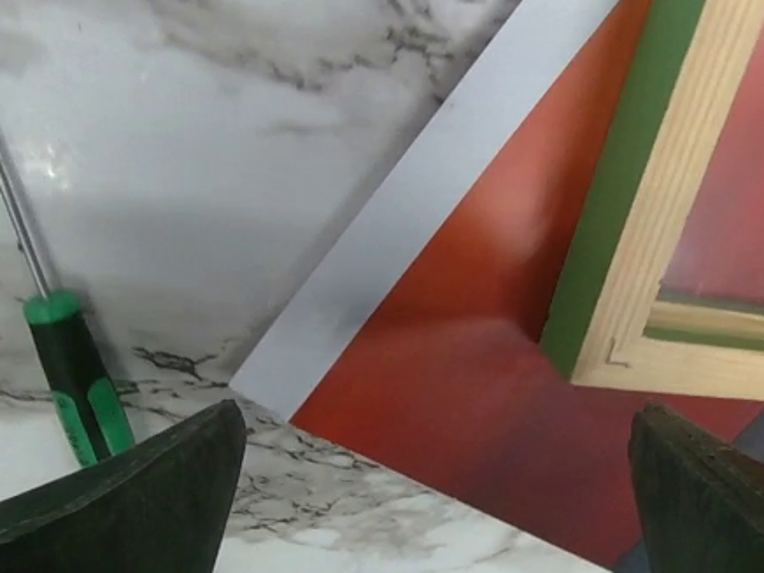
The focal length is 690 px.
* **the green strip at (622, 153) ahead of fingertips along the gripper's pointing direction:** 4.9 cm.
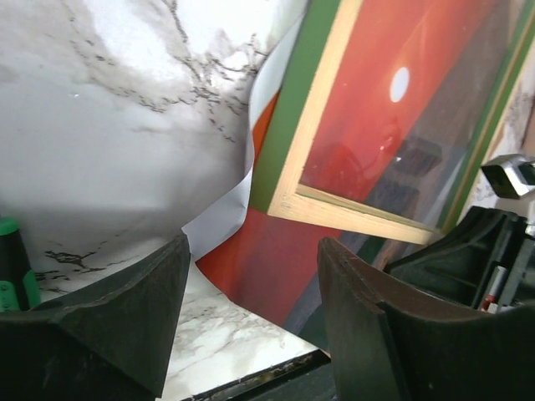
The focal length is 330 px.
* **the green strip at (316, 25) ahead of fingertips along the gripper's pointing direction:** 9.3 cm.
